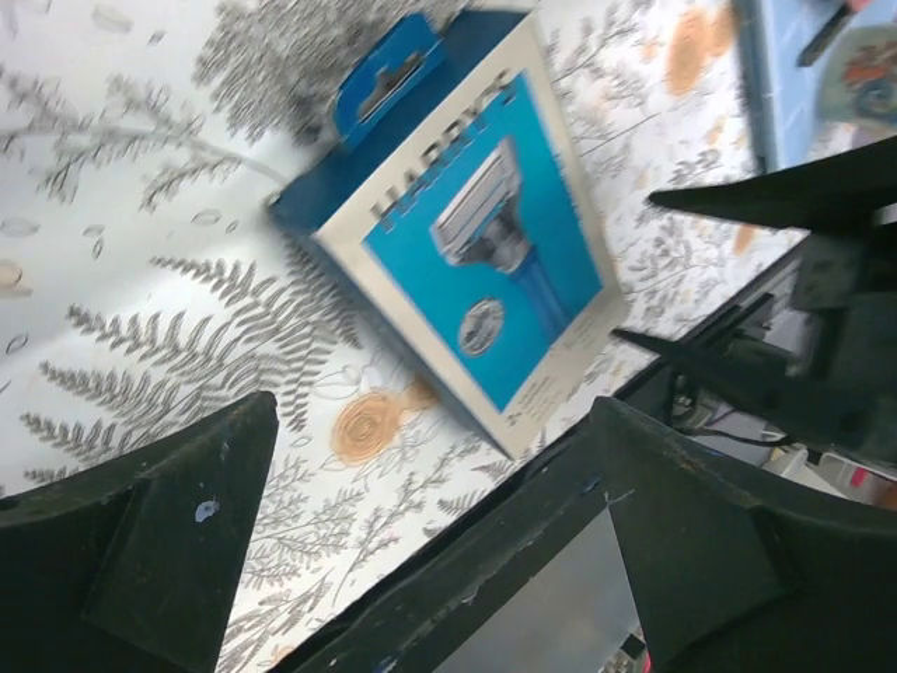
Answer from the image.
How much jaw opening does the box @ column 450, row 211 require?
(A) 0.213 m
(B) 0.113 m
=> B
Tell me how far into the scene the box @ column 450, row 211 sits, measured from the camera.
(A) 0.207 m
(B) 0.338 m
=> A
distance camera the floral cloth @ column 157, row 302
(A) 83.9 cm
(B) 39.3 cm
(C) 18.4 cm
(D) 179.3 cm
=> C
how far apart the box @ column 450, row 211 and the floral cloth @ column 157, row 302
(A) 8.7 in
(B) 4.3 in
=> B
